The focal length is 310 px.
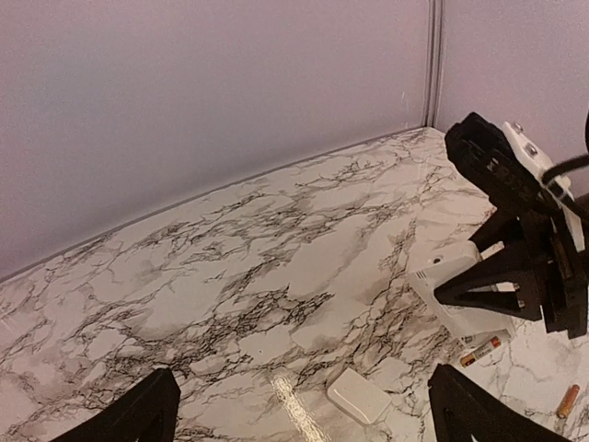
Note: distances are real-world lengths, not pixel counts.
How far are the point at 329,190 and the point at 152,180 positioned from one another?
329 mm

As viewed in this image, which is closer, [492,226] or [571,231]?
[571,231]

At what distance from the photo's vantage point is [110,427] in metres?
0.055

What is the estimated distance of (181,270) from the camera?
0.412 meters

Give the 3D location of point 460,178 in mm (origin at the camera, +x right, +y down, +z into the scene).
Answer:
(321, -98, 560)

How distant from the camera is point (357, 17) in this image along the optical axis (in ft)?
1.850

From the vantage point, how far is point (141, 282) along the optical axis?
39.8 centimetres

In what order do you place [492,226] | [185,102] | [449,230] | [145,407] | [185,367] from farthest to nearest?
[185,102], [449,230], [185,367], [492,226], [145,407]

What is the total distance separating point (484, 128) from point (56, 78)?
56.1 centimetres

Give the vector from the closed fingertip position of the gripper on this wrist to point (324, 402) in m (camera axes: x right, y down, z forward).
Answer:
(0.022, 0.112, 0.167)

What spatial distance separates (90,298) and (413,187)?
565 millimetres

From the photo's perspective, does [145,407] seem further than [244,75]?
No

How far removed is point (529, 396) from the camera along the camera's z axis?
0.226 meters

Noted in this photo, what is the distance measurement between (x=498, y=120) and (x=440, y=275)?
2.160 feet

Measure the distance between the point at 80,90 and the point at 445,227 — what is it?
0.626 metres

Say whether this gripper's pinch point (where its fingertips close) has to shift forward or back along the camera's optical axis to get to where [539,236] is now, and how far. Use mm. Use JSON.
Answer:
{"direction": "forward", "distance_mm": 55}

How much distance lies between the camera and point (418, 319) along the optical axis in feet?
1.064

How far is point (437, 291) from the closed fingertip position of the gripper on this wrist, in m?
0.157

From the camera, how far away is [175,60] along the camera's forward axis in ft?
1.460

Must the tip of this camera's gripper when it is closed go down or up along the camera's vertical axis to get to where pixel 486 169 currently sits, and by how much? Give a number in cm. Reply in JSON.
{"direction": "up", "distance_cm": 8.2}

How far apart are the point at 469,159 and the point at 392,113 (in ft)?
2.257

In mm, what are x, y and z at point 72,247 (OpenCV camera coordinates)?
(-424, 37, 471)

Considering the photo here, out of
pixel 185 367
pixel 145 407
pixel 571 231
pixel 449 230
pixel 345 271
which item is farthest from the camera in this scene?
pixel 449 230

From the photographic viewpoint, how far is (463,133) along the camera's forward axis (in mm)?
133

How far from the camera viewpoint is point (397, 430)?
9.06 inches

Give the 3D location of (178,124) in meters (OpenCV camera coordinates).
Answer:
(-0.218, -0.183, 0.505)

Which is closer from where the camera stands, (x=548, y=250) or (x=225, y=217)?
(x=548, y=250)
